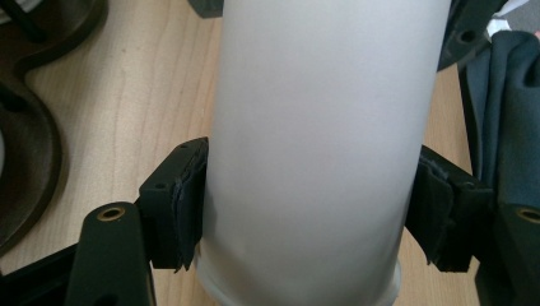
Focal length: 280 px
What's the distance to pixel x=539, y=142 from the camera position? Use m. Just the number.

0.20

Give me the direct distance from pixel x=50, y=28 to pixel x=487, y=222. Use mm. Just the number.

202

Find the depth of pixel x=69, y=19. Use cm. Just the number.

15

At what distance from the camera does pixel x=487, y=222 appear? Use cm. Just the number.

6

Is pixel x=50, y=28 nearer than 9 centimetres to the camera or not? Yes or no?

no

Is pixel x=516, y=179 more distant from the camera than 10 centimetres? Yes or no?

yes

